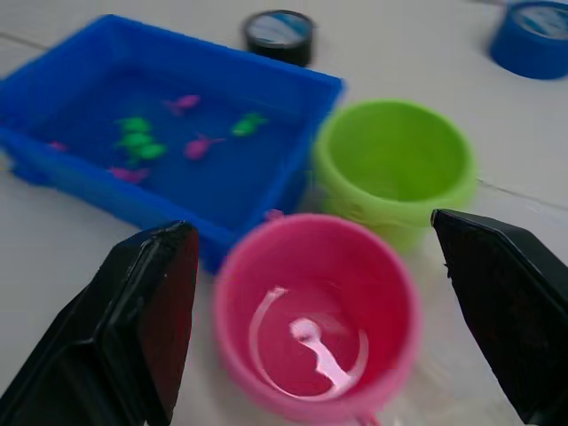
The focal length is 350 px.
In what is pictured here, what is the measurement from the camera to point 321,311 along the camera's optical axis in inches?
10.21

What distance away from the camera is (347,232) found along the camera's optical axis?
0.221 m

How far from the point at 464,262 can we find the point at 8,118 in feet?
1.378

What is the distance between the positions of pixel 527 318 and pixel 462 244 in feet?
0.080

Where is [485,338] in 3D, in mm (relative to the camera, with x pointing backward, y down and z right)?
(-75, 28, 44)

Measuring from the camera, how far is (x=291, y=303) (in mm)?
263

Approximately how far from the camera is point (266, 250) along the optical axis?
0.225m

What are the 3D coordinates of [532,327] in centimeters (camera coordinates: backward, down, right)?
(-6.1, 2.1, 4.4)

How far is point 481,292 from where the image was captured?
0.076 meters

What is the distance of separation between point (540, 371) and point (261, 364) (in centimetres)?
20.5

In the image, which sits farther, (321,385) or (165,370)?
(321,385)

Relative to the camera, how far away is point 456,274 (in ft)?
0.289

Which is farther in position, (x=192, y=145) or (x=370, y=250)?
(x=192, y=145)

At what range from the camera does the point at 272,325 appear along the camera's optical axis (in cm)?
25.4

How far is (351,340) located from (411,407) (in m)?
0.056

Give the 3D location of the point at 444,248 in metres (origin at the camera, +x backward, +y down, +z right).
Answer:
(-0.095, 0.011, 0.044)

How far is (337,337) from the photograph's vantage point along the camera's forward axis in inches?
9.83

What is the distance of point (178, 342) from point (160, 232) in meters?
0.025

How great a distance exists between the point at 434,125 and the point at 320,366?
8.10 inches

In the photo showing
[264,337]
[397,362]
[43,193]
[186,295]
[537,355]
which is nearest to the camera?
[537,355]

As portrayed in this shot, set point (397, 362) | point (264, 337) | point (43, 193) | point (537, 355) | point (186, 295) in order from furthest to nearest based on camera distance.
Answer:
point (43, 193) → point (264, 337) → point (397, 362) → point (186, 295) → point (537, 355)

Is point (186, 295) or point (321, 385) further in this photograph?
point (321, 385)

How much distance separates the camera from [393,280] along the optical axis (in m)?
0.206
